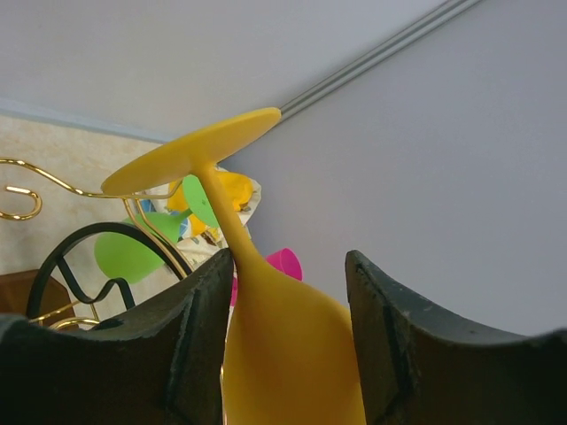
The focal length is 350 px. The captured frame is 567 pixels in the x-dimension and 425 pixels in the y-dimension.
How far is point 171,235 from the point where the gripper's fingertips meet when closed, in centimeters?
32.7

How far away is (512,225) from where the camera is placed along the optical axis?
71.1cm

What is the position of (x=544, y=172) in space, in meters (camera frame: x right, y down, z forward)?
(0.512, -0.082, 0.683)

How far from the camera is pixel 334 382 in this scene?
127 mm

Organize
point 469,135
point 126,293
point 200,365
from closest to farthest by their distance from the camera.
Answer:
point 200,365 < point 126,293 < point 469,135

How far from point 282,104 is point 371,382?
87.8 centimetres

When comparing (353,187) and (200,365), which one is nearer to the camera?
(200,365)

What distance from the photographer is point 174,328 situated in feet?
0.239

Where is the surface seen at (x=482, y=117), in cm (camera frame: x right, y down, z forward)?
(41.3, -20.4, 73.0)

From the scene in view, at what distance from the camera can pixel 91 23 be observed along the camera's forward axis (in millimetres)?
464

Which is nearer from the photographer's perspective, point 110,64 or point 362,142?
point 110,64

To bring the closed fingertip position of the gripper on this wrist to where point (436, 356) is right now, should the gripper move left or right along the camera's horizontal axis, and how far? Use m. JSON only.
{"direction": "right", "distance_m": 0.022}

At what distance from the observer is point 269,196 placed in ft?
3.157

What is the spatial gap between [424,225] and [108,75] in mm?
697

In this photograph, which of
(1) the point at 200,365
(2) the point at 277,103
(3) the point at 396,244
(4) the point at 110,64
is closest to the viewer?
(1) the point at 200,365

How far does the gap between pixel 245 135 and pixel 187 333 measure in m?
0.091

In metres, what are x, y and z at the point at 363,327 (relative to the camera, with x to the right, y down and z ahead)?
(0.023, 0.034, 0.104)

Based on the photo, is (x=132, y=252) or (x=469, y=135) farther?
(x=469, y=135)

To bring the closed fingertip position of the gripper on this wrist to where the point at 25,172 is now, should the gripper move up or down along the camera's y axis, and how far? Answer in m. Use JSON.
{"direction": "up", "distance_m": 0.079}

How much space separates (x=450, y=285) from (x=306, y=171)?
439mm

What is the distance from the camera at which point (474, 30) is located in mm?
732

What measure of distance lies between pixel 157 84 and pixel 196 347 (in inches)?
25.57

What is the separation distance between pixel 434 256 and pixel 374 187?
0.690 ft

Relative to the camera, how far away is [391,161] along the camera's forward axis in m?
0.817

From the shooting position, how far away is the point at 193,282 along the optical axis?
104 mm

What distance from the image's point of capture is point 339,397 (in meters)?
0.126

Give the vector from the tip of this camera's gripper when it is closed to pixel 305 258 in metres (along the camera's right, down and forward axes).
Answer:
(0.045, 0.101, 0.775)
